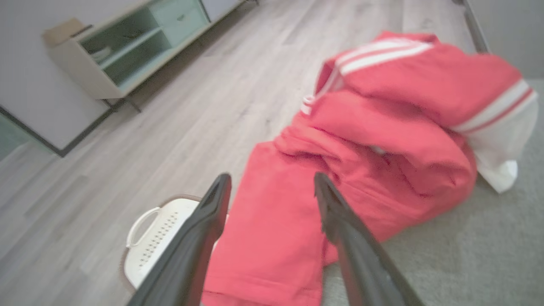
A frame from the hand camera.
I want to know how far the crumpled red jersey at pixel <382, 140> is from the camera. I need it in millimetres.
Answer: 146mm
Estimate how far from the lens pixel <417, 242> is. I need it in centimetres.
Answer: 15.5cm
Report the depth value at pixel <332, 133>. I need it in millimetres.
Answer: 180mm
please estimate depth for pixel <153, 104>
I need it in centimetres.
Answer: 141.3cm
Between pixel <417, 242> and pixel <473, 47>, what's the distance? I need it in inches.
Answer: 45.3in
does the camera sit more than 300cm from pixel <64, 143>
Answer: no
